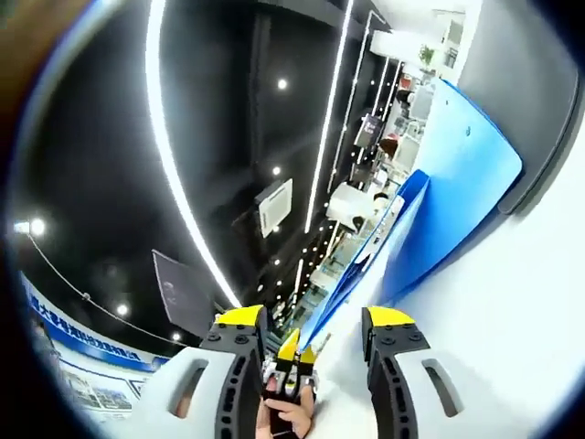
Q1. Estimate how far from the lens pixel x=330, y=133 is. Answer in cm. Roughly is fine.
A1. 441 centimeters

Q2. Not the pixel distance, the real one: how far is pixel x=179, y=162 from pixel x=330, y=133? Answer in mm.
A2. 3600 millimeters

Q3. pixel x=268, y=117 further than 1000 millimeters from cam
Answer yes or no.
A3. Yes

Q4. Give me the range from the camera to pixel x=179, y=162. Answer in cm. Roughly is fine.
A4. 179 centimeters

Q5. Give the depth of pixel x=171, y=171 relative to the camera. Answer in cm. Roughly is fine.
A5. 145 centimeters

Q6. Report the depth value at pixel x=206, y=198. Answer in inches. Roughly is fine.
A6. 94 inches

